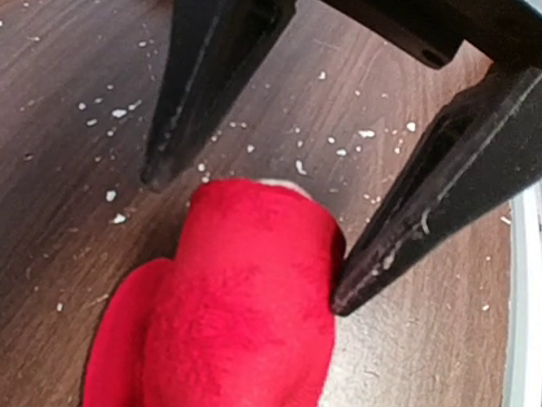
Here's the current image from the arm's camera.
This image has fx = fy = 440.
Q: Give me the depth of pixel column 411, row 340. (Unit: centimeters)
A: 14.6 centimeters.
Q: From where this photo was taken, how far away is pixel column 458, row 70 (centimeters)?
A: 27.9 centimeters.
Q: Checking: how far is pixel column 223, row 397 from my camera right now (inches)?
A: 2.8 inches.
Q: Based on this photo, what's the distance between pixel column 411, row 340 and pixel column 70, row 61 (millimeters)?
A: 180 millimeters.
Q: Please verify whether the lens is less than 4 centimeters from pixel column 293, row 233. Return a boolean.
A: False
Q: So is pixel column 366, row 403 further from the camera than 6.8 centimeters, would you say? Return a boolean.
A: True
